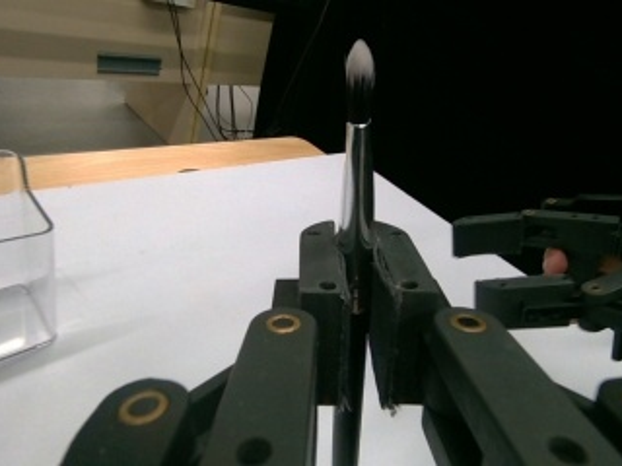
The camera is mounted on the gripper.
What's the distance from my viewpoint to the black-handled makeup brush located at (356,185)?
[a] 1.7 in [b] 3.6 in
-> [b]
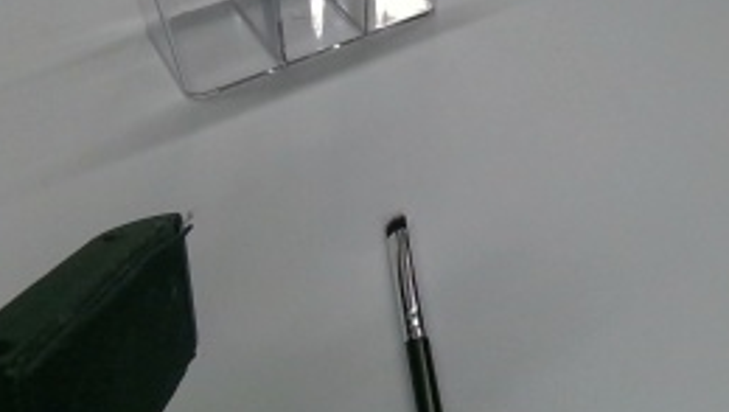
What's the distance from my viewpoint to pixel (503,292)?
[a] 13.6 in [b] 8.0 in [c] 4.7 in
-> [b]
